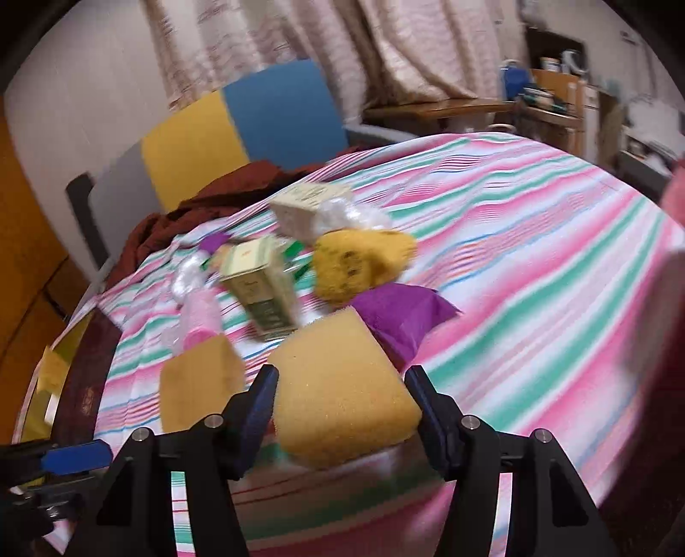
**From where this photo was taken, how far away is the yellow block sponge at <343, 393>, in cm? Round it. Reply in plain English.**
In this image, the depth of the yellow block sponge at <343, 393> is roughly 9 centimeters.

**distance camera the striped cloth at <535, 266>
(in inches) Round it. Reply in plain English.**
In camera coordinates, the striped cloth at <535, 266> has a depth of 7 inches.

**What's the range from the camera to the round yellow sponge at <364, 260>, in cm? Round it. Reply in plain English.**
Along the camera's viewing axis, the round yellow sponge at <364, 260> is 17 centimeters out.

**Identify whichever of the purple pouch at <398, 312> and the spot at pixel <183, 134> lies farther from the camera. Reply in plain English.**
Comparing the spot at pixel <183, 134> and the purple pouch at <398, 312>, the more distant object is the spot at pixel <183, 134>.

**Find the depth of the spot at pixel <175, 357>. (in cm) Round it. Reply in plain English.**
Relative to the camera, the spot at pixel <175, 357> sits at a depth of 16 centimeters.

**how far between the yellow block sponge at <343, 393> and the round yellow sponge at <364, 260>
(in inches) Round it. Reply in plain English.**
The yellow block sponge at <343, 393> and the round yellow sponge at <364, 260> are 4 inches apart.

